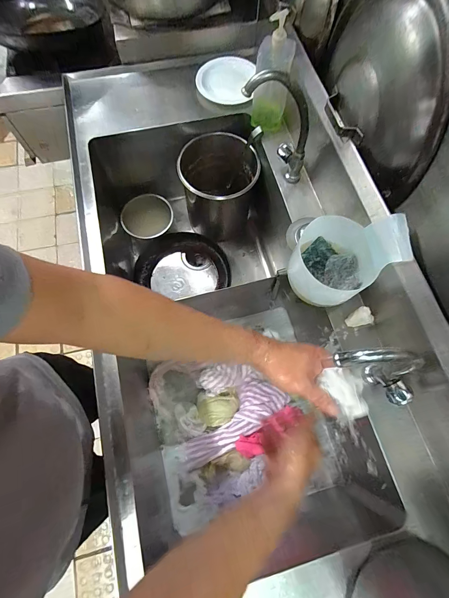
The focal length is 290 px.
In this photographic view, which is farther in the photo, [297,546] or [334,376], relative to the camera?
[297,546]

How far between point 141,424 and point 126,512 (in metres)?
0.32

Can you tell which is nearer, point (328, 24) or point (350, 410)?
point (350, 410)

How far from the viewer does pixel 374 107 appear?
1.719ft

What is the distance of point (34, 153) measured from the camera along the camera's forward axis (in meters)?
1.09

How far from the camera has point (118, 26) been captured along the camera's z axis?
868 mm

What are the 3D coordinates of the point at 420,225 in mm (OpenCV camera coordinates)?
(386, -145, 570)

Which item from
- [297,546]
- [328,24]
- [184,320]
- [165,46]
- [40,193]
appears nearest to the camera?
[184,320]

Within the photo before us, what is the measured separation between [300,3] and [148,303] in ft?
2.69

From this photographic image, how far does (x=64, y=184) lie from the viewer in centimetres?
191.8

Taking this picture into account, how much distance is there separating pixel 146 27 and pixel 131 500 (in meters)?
1.22

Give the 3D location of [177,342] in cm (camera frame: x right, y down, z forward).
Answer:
(-6.2, 5.8, 38.4)

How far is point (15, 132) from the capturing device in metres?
1.04

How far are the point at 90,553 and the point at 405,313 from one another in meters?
1.49

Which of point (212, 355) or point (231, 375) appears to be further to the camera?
point (231, 375)

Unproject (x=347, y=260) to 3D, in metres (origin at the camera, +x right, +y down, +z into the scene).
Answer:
(0.252, -0.080, 0.592)

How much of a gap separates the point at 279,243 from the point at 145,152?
521 mm

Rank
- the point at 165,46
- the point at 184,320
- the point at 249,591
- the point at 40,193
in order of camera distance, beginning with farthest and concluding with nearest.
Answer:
the point at 40,193
the point at 165,46
the point at 249,591
the point at 184,320

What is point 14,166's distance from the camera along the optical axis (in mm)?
1902

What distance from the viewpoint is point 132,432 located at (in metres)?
0.81

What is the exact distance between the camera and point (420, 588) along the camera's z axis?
40.5cm

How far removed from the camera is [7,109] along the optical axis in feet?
3.14

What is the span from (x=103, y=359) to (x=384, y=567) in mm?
596
